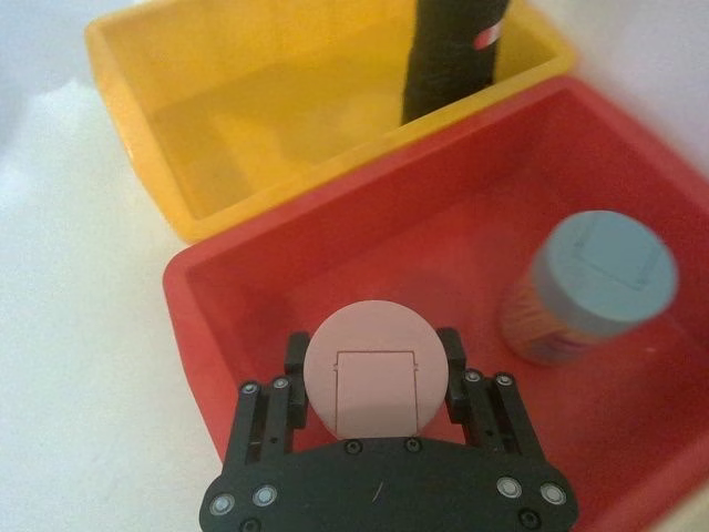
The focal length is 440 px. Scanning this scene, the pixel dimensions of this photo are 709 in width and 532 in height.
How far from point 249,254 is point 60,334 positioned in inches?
5.43

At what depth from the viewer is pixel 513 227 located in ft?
0.883

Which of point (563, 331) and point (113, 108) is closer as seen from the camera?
point (563, 331)

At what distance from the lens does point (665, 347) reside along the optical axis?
23.3 centimetres

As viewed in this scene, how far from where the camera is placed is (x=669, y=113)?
0.742 ft

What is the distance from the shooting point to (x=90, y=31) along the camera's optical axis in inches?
9.95

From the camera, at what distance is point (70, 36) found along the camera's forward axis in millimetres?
355

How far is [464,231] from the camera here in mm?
269

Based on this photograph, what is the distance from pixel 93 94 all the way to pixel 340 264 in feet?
0.786

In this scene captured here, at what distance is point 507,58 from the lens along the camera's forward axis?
26.4 cm

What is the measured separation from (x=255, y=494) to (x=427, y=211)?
0.632ft

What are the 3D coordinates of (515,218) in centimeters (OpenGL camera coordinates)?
(9.9, 2.9, -27.1)

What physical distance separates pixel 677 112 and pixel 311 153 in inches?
8.35

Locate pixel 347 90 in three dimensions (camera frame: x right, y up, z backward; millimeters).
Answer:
(-7, 132, -327)

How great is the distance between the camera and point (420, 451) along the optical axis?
11.6cm

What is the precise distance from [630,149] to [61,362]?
32.6 cm

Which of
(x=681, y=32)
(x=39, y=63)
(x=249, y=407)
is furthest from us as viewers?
(x=39, y=63)

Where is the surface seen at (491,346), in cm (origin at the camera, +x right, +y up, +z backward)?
(7.4, -4.4, -23.9)

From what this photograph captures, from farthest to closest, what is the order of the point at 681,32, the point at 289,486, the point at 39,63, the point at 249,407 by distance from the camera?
the point at 39,63 → the point at 681,32 → the point at 249,407 → the point at 289,486

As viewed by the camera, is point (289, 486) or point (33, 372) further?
point (33, 372)

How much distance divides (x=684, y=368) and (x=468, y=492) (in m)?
0.192

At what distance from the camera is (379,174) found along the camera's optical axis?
209 millimetres
